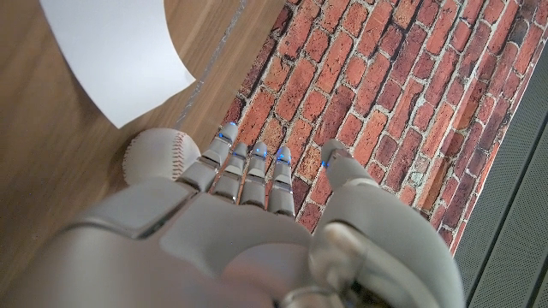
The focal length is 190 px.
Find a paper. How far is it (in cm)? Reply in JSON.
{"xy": [111, 33], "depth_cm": 12.0}
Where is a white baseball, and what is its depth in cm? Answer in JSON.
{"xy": [163, 151], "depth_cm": 18.1}
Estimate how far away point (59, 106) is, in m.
0.11
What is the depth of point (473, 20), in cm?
64.8
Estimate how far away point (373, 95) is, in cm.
60.5
